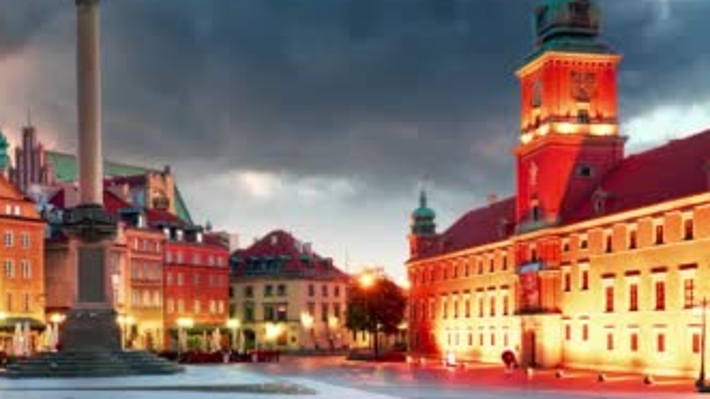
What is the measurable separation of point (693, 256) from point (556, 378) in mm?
11679

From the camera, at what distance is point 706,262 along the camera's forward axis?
222 ft

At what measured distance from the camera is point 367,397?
123ft

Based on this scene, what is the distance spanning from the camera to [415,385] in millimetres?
52728

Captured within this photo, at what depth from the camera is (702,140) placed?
77.1 meters

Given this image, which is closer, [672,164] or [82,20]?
[82,20]

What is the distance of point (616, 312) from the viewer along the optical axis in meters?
78.8

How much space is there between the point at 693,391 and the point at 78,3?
3474cm

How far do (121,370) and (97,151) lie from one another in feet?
34.0

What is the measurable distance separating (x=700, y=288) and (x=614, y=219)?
12.2 meters

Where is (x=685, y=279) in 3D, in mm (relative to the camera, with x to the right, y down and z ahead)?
(20915, 5077, 69898)

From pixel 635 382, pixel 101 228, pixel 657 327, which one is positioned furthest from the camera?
pixel 657 327

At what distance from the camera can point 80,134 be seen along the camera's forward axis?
1962 inches

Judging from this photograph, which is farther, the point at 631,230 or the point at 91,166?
the point at 631,230

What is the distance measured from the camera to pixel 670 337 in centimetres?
7124

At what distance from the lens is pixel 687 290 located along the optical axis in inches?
2743

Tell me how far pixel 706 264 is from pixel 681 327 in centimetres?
487

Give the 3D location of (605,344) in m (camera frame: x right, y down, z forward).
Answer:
(18.24, 10.54, 80.05)

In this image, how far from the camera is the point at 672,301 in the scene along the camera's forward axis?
234 feet

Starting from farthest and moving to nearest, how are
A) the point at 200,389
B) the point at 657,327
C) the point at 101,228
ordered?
the point at 657,327
the point at 101,228
the point at 200,389

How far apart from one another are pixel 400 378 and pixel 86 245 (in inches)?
841

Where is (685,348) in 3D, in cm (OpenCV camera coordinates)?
(2070, 934, 6934)

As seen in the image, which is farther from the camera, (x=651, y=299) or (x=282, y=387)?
(x=651, y=299)
